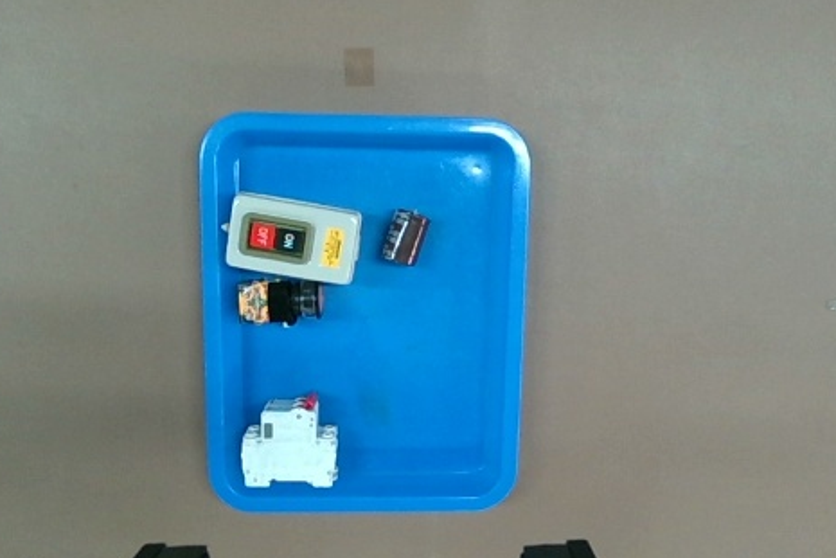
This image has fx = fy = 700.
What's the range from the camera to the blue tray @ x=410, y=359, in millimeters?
Roughly 614 millimeters.
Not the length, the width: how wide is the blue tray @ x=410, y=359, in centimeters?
Roughly 26.1 centimeters.
